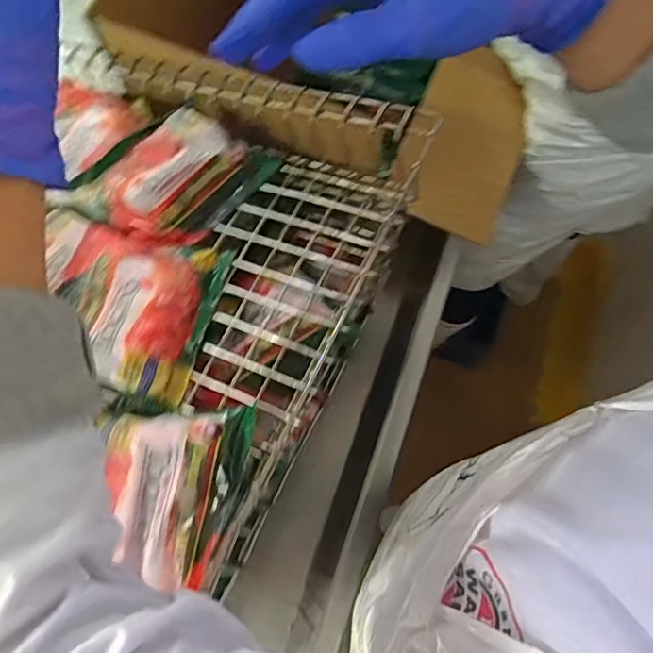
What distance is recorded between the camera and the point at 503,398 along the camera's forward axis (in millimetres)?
1405

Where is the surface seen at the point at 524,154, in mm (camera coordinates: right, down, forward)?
(233, -203, 630)

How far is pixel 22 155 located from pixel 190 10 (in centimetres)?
60.7

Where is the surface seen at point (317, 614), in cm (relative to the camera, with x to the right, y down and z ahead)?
(-0.9, 29.1, 54.0)

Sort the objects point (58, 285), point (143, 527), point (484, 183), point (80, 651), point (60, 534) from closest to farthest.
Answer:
1. point (80, 651)
2. point (60, 534)
3. point (143, 527)
4. point (58, 285)
5. point (484, 183)

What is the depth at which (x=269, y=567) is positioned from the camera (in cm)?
56.3

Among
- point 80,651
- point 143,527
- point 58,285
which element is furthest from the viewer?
point 58,285

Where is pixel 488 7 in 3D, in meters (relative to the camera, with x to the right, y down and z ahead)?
(0.075, -0.148, 0.248)

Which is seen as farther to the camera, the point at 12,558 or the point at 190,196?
the point at 190,196

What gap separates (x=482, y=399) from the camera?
1.407 metres

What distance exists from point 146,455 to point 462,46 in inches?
12.26

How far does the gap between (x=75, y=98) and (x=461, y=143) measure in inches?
16.50

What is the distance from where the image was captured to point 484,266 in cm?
84.4

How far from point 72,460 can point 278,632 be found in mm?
407

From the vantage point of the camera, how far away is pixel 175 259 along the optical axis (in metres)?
0.439

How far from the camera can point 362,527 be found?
0.568 metres

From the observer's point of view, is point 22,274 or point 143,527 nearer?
point 22,274

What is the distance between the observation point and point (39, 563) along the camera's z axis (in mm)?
193

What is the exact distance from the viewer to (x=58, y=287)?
17.80 inches

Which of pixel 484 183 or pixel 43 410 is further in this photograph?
pixel 484 183

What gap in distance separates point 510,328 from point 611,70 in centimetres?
115.0

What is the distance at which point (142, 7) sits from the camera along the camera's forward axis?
2.340 feet

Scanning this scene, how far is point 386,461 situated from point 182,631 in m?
0.418
